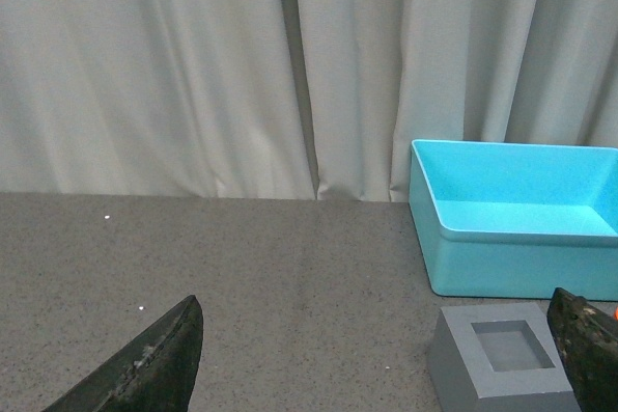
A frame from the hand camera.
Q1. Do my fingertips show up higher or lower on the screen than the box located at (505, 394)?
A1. Higher

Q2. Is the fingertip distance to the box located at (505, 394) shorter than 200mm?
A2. No

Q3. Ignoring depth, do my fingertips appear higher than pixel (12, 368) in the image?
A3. Yes

